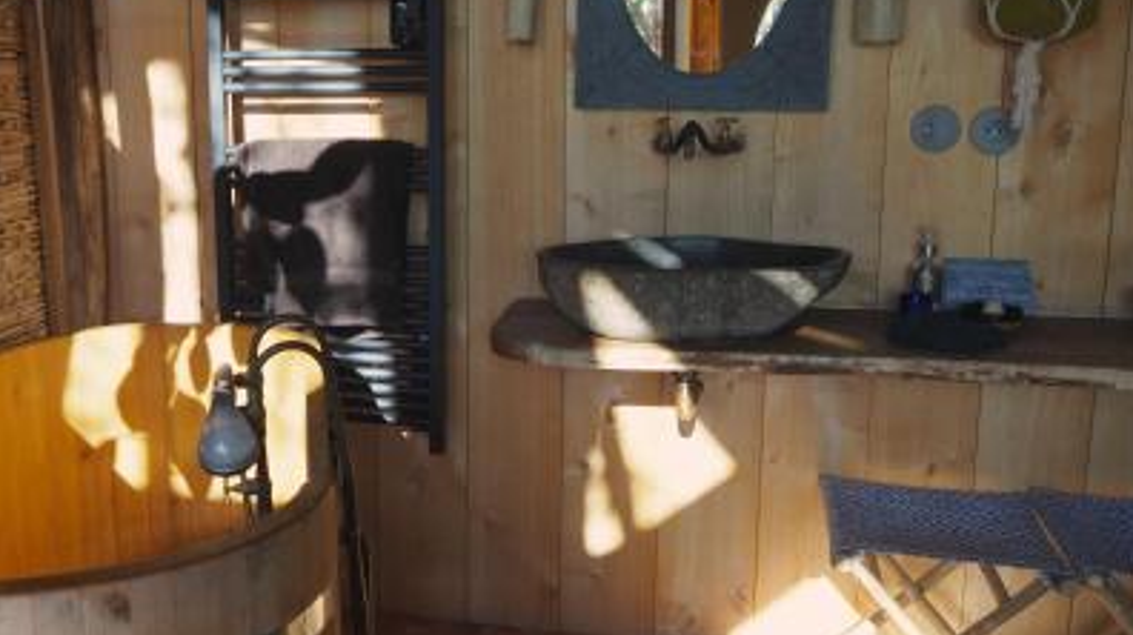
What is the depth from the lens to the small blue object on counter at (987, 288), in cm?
254.1
